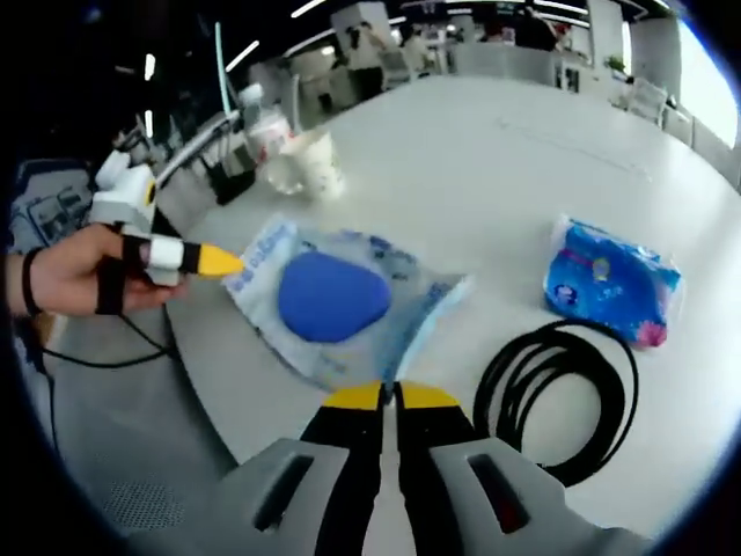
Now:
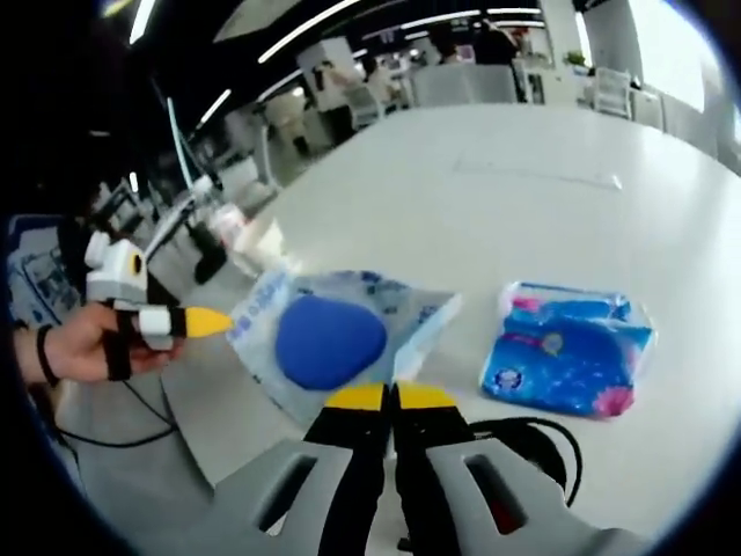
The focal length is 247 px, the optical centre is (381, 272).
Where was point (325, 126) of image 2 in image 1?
[354, 85]
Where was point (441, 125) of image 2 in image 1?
[483, 91]
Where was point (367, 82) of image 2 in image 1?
[403, 48]
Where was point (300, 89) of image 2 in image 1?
[330, 48]
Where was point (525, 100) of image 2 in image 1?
[561, 89]
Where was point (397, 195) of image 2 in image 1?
[445, 136]
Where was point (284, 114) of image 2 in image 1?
[309, 71]
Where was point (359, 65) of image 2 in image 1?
[395, 31]
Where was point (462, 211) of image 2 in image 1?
[510, 157]
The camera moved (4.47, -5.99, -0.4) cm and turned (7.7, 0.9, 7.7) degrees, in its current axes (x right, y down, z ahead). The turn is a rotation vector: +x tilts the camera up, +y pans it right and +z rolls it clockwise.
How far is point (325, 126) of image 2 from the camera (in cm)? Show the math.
In image 1: (354, 85)
Lens distortion: too large to triangulate
Depth ≈ 312.1 cm
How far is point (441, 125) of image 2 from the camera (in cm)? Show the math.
In image 1: (483, 91)
Lens distortion: too large to triangulate
Depth ≈ 59.2 cm
